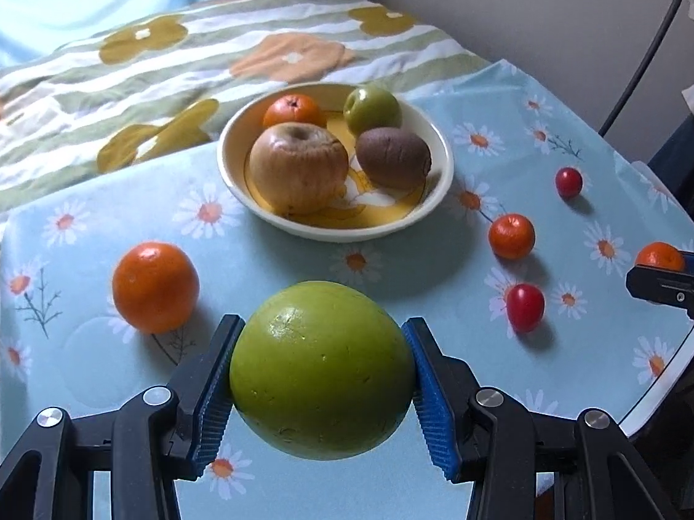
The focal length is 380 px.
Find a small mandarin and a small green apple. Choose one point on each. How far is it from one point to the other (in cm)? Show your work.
Small mandarin: at (294, 110), depth ≈ 31.7 cm
Small green apple: at (372, 109), depth ≈ 32.6 cm
Offset in the image plane ≈ 6.9 cm
Depth offset = 32.6 - 31.7 = 0.9 cm
Total distance = √(offset in the image plane² + depth offset²) = √(6.9² + 0.9²) = 7.0 cm
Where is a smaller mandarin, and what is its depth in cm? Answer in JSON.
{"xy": [510, 236], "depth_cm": 27.2}
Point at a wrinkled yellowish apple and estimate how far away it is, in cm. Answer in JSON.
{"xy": [298, 167], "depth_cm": 25.2}
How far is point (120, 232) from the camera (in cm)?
29.1
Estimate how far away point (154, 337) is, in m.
0.237
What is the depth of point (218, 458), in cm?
19.1
